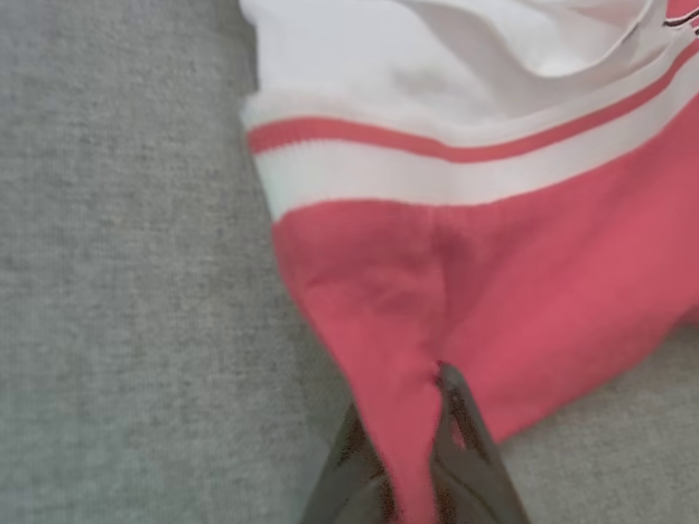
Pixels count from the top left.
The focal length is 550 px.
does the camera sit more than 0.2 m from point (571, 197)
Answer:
No.
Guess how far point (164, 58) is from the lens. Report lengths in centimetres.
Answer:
12.1 cm.
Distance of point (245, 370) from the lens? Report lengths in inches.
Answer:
3.7 in.
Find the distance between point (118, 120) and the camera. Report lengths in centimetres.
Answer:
10.9 cm.
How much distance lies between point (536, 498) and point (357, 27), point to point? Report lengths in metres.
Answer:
0.100 m.
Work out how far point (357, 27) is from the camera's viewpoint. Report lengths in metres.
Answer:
0.115 m.
